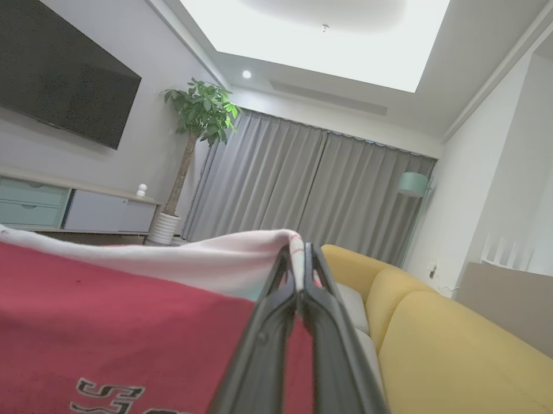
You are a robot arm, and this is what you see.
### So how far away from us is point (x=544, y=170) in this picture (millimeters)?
Roughly 1420 millimeters.

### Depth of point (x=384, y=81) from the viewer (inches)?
It's roughly 110.2 inches from the lens.

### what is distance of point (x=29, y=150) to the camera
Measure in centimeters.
About 210.0 centimeters from the camera.

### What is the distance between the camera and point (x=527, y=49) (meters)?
Close to 1.632 meters.

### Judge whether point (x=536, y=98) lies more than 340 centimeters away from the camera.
No

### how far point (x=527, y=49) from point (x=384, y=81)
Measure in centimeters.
They're about 128.2 centimeters apart.

